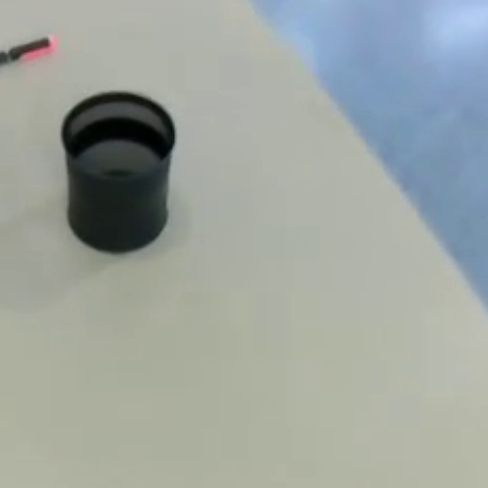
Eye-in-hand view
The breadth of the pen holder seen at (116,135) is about 0.072 metres.
